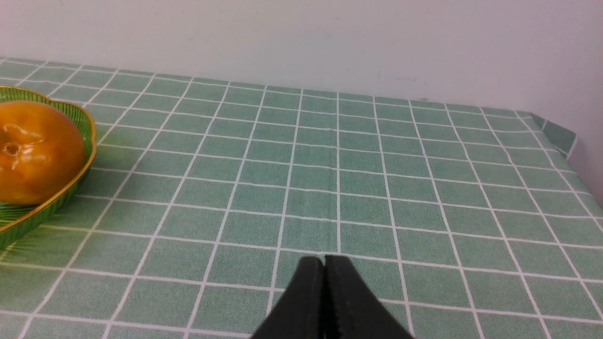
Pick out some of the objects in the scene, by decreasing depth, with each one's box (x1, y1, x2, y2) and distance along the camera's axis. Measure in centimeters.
- orange tomato: [0, 101, 86, 205]; 29.6 cm
- green bowl: [0, 86, 97, 250]; 26.8 cm

